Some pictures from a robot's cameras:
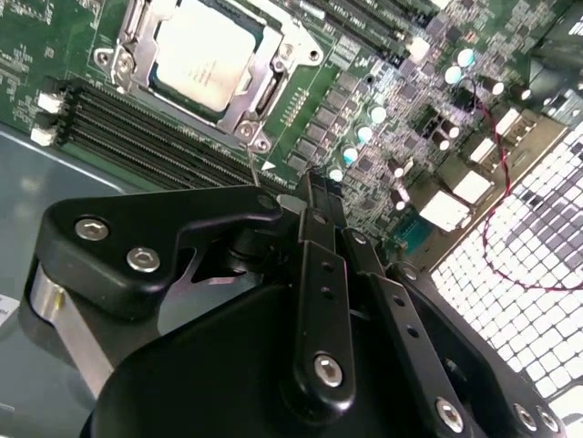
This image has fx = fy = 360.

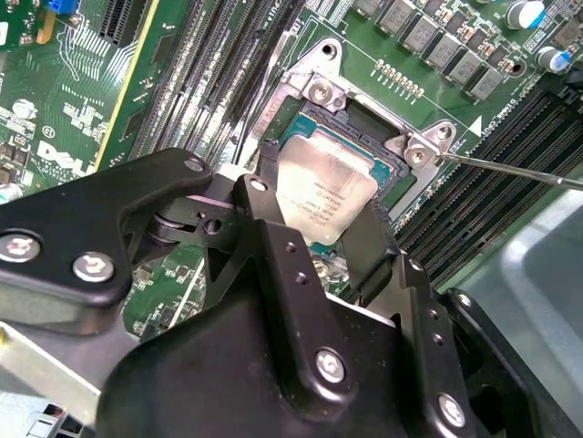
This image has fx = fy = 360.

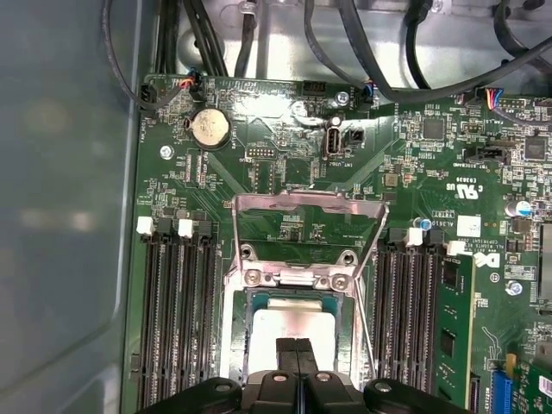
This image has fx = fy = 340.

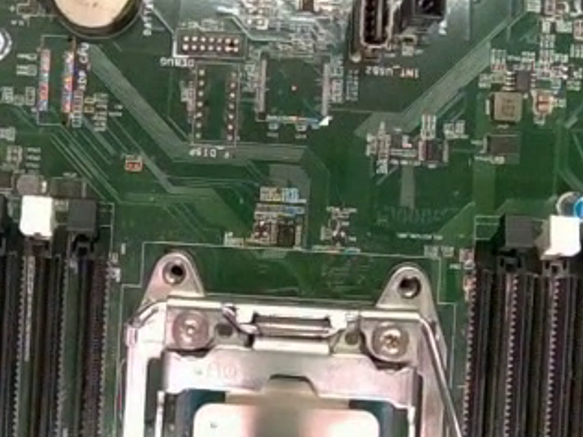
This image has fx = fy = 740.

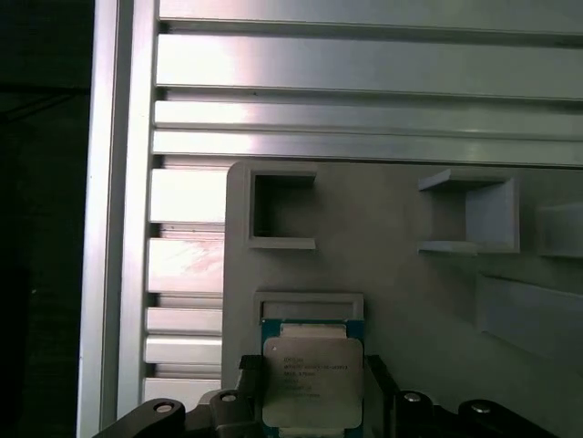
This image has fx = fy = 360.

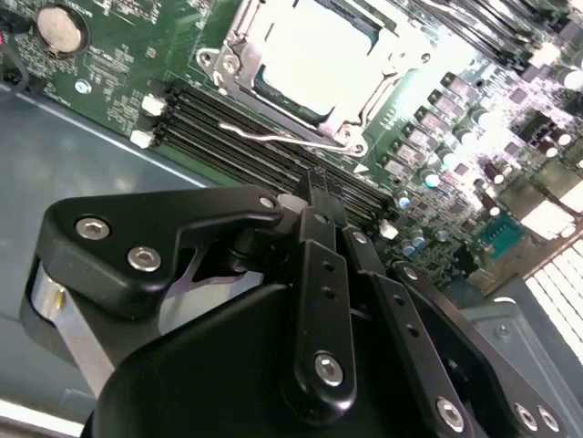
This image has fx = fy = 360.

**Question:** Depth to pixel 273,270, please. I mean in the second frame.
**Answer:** 7.6 centimetres

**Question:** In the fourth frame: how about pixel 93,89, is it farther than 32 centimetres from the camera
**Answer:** No

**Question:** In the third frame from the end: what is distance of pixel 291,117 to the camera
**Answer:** 17.6 centimetres

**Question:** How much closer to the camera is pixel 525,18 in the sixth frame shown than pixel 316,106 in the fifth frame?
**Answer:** 4.9 centimetres

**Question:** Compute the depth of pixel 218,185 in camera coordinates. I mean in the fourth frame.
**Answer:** 17.4 centimetres

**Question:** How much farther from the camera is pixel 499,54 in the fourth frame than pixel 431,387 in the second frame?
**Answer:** 11.0 centimetres

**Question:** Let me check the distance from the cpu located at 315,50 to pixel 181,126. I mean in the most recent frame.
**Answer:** 8.1 centimetres

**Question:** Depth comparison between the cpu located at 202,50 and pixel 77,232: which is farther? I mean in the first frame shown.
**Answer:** The cpu located at 202,50

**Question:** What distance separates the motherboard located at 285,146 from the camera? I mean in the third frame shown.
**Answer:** 18.8 centimetres

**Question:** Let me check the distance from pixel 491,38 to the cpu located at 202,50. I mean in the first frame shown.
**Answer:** 14.4 centimetres

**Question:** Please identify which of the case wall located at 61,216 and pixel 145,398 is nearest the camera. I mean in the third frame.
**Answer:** The case wall located at 61,216

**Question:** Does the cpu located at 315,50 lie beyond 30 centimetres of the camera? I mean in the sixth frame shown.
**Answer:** No

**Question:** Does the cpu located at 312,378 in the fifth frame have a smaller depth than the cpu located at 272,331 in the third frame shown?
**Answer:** Yes

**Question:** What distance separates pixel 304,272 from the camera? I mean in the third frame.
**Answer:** 18.1 centimetres

